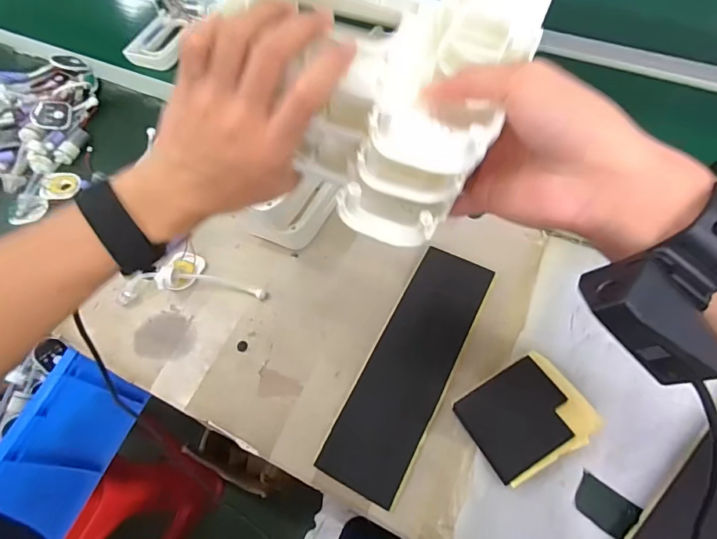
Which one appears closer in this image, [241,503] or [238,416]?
[238,416]

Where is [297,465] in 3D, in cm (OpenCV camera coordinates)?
(-6.7, 21.6, 48.4)

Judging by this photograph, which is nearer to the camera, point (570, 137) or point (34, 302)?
point (570, 137)

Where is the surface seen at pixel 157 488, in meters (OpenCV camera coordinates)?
(-0.407, 0.444, 0.890)

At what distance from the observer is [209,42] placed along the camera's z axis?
23.8 cm

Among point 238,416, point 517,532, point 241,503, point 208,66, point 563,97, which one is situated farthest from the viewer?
point 241,503

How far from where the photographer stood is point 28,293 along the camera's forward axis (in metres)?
0.260

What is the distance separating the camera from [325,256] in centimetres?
58.1

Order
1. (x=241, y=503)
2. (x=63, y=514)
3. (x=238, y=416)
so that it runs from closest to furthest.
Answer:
(x=238, y=416) < (x=63, y=514) < (x=241, y=503)

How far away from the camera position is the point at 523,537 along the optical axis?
429mm

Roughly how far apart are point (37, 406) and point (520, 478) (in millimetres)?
618

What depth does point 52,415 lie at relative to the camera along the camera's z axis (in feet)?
2.050

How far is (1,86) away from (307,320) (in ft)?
2.254

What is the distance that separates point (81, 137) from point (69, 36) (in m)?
0.885

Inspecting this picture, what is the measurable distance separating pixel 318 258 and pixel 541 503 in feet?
1.213

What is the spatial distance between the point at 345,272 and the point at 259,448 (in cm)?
23.5

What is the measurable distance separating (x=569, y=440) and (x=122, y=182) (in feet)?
1.499

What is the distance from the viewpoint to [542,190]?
0.230m

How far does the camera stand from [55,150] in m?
0.714

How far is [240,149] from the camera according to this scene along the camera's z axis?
25.5 centimetres

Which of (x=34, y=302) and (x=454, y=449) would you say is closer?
(x=34, y=302)

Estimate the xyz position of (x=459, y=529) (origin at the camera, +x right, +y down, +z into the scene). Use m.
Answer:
(0.102, 0.262, 0.443)

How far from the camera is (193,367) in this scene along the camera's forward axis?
0.544 meters
